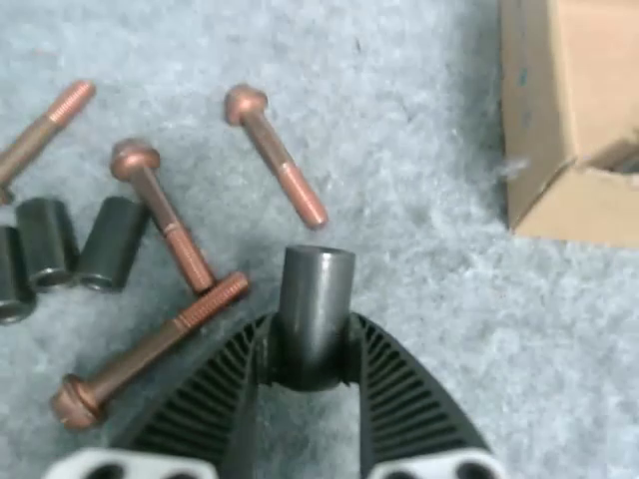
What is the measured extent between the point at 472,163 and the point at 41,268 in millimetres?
178

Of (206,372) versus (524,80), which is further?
(524,80)

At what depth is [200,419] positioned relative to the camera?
3.40 inches

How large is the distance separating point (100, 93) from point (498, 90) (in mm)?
192

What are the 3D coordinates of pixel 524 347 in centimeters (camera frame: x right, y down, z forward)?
(7.0, 3.9, 16.4)

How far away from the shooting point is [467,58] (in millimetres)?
230

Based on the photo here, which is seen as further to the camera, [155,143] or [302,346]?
[155,143]

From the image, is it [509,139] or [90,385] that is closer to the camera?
[90,385]

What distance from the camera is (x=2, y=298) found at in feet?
0.518

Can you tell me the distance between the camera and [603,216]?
16.4 centimetres

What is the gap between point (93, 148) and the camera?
0.664ft

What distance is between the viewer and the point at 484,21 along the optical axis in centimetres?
24.3

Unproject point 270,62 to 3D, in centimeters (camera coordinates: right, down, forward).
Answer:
(-3.0, -8.9, 22.7)

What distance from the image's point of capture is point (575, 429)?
0.152m

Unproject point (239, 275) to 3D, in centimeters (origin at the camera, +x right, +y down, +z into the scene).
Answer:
(-3.5, 1.4, 17.1)

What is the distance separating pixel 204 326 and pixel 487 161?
13.9 centimetres

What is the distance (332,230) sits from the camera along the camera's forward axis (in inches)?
7.28

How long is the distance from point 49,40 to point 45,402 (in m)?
0.184

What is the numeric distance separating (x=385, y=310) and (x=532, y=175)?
7.4 cm

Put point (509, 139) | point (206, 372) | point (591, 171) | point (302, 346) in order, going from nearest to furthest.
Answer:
point (206, 372), point (302, 346), point (591, 171), point (509, 139)

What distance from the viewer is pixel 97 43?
23.2 cm

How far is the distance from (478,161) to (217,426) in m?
0.161

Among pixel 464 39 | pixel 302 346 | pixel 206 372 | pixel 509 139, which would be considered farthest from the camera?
pixel 464 39
